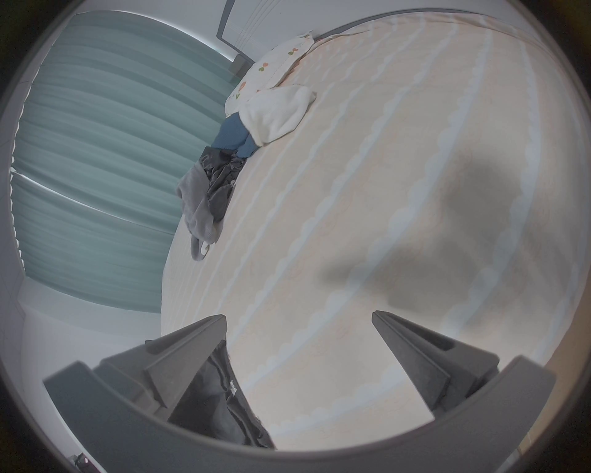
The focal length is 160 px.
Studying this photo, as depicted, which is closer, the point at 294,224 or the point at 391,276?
the point at 391,276

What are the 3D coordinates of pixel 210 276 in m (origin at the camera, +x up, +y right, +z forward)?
(-0.093, -0.194, 0.337)

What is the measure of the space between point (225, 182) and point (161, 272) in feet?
6.676

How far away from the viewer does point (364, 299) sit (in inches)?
4.60

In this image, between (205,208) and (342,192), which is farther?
(205,208)

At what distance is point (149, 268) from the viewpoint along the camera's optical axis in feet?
4.888

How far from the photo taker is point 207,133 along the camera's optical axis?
1.137m

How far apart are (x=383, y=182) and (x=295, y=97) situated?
0.253 m

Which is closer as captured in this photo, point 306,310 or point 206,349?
point 206,349

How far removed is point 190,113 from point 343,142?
4.963 feet

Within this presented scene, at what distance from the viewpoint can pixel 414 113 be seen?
115 mm

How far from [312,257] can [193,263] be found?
0.480m

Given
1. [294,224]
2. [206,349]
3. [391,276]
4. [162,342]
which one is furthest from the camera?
[294,224]

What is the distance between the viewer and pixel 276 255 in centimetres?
20.1

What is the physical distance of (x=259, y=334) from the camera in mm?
185

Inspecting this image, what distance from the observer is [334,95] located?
0.695ft

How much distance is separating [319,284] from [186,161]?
1.596 m

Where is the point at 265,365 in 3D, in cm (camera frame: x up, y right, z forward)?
(-16.0, -3.7, 16.5)

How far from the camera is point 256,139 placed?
0.295 meters

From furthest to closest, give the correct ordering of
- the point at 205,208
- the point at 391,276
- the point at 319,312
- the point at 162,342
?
1. the point at 205,208
2. the point at 319,312
3. the point at 391,276
4. the point at 162,342

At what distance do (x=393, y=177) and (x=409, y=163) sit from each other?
0.066 ft

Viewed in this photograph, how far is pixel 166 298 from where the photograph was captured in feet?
2.744

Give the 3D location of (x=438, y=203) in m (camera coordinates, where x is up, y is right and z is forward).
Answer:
(0.025, 0.108, 0.094)
